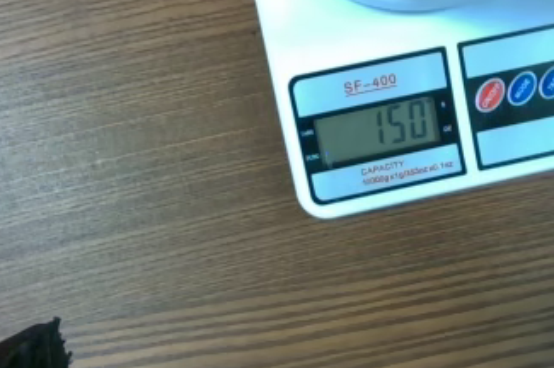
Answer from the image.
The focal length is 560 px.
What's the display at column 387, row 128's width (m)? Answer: I'd say 0.020 m.
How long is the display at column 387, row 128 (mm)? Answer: Best guess, 51 mm.
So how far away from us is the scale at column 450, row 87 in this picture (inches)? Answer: 9.3 in from the camera.
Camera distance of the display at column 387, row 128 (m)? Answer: It's 0.236 m away.
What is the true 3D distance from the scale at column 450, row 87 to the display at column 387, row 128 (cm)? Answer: The distance is about 3.2 cm.
